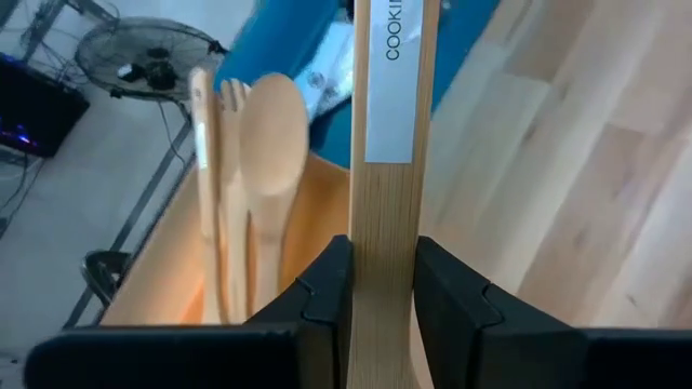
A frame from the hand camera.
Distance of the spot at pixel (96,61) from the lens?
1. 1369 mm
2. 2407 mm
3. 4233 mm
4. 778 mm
1
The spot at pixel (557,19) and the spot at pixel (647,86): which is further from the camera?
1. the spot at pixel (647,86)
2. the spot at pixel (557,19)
2
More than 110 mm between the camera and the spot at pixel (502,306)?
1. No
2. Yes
1
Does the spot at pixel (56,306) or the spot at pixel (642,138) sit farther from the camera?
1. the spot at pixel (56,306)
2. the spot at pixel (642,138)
1
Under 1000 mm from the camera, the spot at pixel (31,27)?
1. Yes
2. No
2
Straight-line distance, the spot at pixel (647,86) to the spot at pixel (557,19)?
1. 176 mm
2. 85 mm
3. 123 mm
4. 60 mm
2
